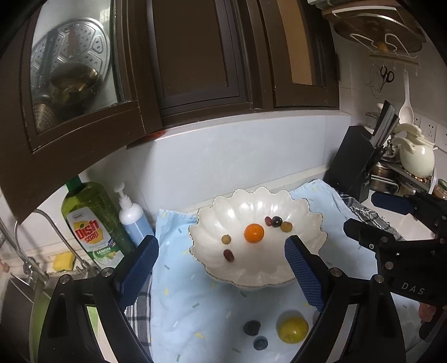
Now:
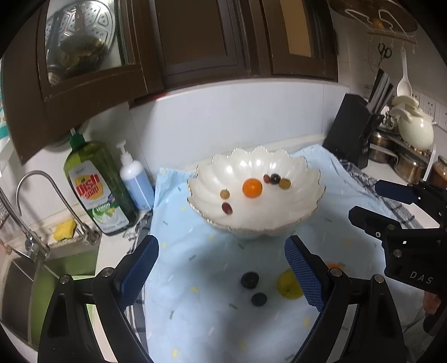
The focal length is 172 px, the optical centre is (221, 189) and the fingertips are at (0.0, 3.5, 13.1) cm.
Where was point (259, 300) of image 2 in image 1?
[261, 345]
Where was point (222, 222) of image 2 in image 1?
[224, 270]
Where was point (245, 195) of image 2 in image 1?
[247, 240]
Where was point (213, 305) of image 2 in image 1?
[218, 349]
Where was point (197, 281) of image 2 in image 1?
[202, 327]
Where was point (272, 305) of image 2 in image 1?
[273, 348]
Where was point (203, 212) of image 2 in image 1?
[204, 261]
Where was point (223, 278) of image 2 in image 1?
[227, 325]
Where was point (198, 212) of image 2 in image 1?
[200, 262]
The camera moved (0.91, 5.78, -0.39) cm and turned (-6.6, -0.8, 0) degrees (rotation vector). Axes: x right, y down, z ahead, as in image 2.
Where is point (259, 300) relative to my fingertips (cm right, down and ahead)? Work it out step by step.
Match in image 1: (261, 345)
Lens distortion: too large to triangulate
Depth by eye ≈ 20.4 cm
Right of the camera ≈ 5.4 cm
Down from the camera ≈ 15.7 cm
From the fingertips = (right, down, depth) - fingertips = (5.4, 15.7, 20.4) - (0.0, 3.5, 13.1) = (5.4, 12.2, 7.3) cm
If I closed now, would that point be between the fingertips? no
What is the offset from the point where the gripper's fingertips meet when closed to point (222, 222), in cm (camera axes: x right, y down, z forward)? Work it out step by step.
Match in image 1: (224, 270)
Lens distortion: too large to triangulate
Depth by eye ≈ 32.2 cm
Right of the camera ≈ 0.1 cm
Down from the camera ≈ 6.3 cm
From the fingertips = (right, down, depth) - fingertips = (0.1, 6.3, 32.2) - (0.0, 3.5, 13.1) = (0.1, 2.8, 19.1) cm
If I closed now, would that point be between the fingertips? no
